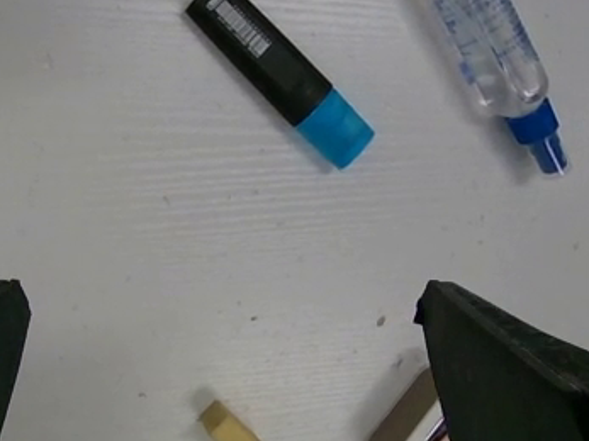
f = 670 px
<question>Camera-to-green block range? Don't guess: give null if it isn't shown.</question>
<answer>null</answer>
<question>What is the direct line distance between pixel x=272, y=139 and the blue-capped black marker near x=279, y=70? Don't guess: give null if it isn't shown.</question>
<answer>0.035 m</answer>
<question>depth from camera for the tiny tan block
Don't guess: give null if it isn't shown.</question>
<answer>0.311 m</answer>
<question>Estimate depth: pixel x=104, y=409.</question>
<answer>0.308 m</answer>
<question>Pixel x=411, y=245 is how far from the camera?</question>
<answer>0.355 m</answer>
